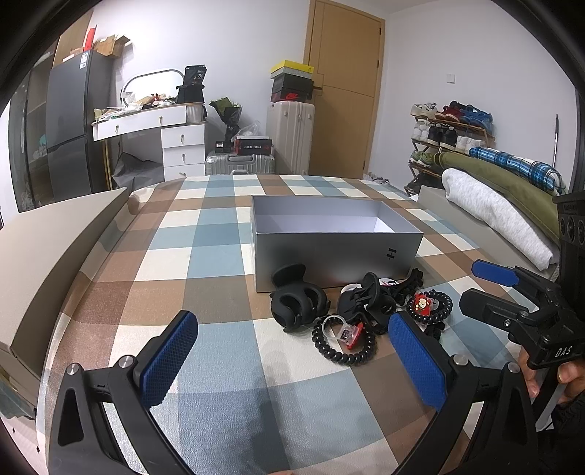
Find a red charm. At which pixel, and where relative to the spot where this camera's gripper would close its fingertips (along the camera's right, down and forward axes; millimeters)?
[427,304], offset (132, 18, 57)

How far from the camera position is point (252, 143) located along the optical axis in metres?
1.34

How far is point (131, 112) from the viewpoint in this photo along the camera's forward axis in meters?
1.08

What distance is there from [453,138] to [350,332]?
63.33 inches

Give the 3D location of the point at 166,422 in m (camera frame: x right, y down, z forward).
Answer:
(-0.081, 0.110, 0.094)

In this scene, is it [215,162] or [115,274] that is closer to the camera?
[115,274]

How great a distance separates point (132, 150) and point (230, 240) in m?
2.12

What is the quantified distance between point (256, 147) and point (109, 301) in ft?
4.60

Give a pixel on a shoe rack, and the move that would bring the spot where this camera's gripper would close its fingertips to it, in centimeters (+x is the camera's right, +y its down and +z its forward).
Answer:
(450,128), offset (107.8, -86.8, 96.1)

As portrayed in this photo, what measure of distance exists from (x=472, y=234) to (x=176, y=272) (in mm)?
554

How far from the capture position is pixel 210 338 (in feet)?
0.53

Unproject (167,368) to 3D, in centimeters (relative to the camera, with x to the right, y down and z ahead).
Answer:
(-4.9, 4.7, 7.0)

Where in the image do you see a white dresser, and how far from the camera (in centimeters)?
(165, 139), 129.9 centimeters

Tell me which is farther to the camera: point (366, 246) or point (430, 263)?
point (430, 263)

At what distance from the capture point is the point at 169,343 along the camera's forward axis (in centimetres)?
7.6

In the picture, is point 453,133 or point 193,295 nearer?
point 193,295

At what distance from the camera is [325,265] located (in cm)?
20.9

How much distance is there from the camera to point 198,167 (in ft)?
4.97

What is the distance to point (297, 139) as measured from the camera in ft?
5.15

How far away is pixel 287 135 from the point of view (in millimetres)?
1528
